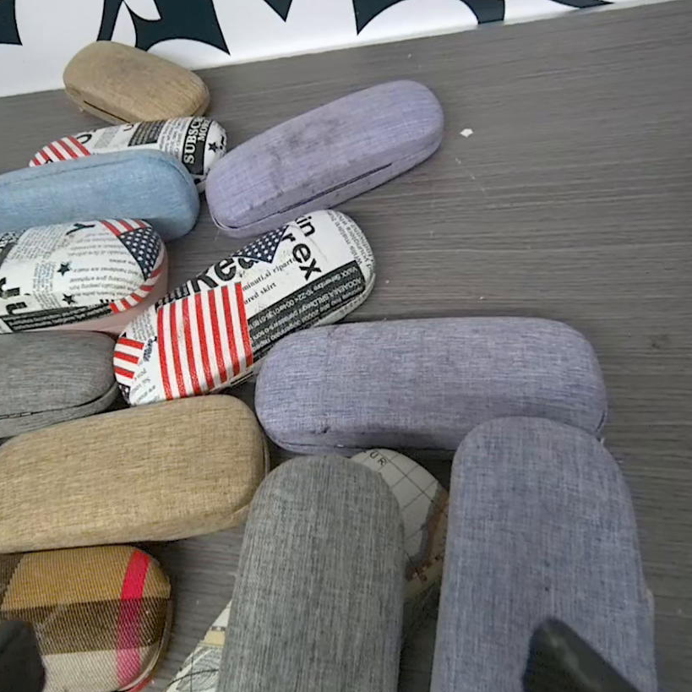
Gust hitting the plaid case @ (92, 600) on its centre-facing side: would it move right or left in the photo? Left
In which direction, right or left, would the plaid case @ (92, 600) travel across the frame if it were brought toward the middle? Right
